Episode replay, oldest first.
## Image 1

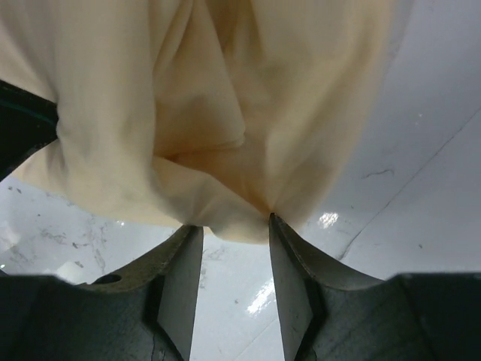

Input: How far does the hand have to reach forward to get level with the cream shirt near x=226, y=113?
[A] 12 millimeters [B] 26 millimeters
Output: [B] 26 millimeters
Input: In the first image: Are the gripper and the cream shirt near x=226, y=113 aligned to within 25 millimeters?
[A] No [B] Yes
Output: [A] No
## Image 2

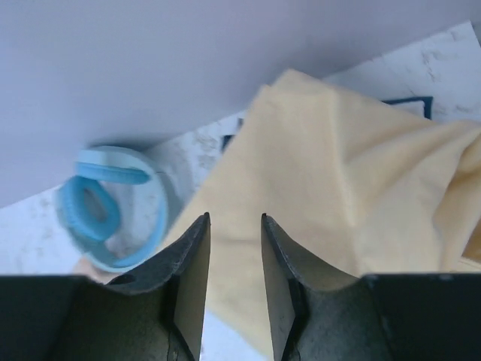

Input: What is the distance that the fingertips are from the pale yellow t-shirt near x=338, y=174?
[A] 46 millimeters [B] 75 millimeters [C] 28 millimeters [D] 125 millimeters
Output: [D] 125 millimeters
